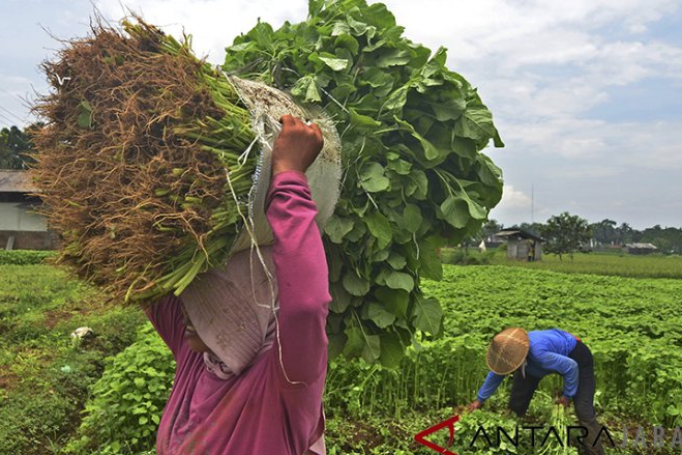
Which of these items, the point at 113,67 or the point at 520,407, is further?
the point at 520,407

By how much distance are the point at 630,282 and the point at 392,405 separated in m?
16.3

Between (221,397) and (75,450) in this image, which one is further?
(75,450)

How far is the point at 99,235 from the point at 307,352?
0.55 metres

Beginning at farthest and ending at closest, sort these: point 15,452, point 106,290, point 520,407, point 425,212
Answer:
point 520,407
point 15,452
point 425,212
point 106,290

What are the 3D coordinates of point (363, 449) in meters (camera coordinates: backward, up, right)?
(-4.66, -1.85, 0.19)

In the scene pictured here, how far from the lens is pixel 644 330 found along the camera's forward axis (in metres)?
8.61

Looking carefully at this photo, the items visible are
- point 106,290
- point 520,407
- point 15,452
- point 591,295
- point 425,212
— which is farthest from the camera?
point 591,295

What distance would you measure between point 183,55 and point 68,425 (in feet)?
16.1

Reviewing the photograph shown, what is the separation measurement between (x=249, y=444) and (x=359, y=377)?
13.5ft

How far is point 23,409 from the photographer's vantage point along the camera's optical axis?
5.00m

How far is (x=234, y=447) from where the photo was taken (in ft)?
4.67

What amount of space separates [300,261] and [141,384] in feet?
12.8

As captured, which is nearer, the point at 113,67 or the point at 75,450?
the point at 113,67

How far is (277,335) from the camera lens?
1281mm

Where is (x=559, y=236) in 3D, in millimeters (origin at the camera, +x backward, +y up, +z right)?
(-42958, -721, 16909)

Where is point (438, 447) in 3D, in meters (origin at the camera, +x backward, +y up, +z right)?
(-4.56, -1.80, 0.80)

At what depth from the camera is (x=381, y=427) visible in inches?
198

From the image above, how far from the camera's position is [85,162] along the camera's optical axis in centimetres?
132

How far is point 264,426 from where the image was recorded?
1410 millimetres

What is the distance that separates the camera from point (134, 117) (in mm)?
1246

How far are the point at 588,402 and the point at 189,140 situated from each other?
475 centimetres

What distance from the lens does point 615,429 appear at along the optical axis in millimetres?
5205
